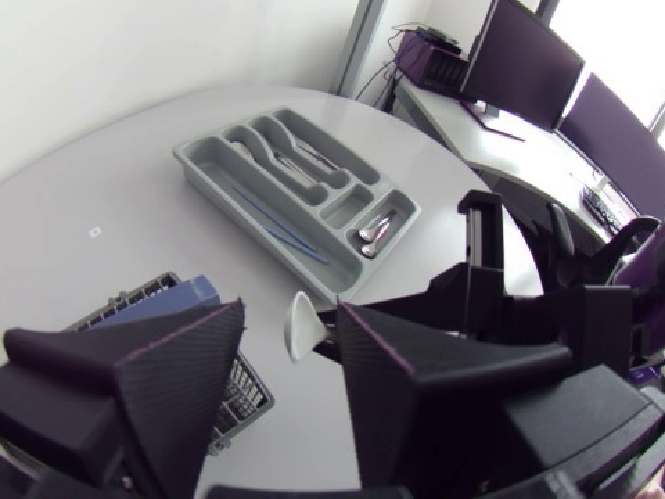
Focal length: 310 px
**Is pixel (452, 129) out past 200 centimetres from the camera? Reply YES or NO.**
NO

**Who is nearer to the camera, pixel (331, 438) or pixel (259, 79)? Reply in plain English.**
Pixel (331, 438) is in front.

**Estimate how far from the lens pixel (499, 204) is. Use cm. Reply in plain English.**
Roughly 15.3 centimetres from the viewpoint.

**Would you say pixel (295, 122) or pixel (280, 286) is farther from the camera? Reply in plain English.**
Pixel (295, 122), I'd say.

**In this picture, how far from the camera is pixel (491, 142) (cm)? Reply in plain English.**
The depth is 103.6 centimetres.

